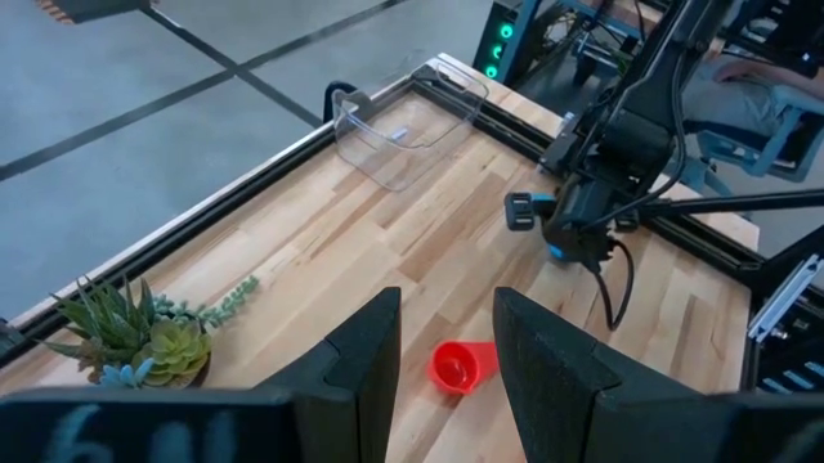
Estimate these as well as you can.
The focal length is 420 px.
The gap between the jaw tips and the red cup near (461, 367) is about 43.2 cm.
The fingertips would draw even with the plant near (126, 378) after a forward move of 19.5 cm.
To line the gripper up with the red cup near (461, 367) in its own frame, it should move 4.6 cm right and 27.4 cm down.
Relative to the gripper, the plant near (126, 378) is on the left.
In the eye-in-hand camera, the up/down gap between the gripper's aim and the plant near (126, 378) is 18.3 cm down.
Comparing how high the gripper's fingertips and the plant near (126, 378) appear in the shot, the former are higher.
